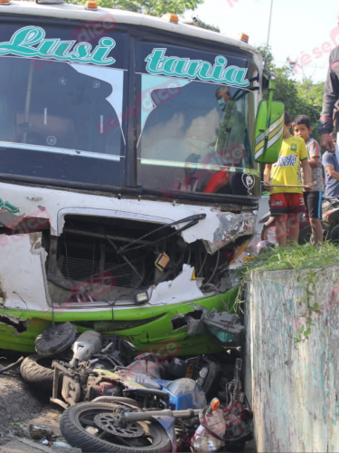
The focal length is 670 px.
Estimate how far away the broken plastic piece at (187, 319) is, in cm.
534.4
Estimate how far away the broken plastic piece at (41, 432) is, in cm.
434.4
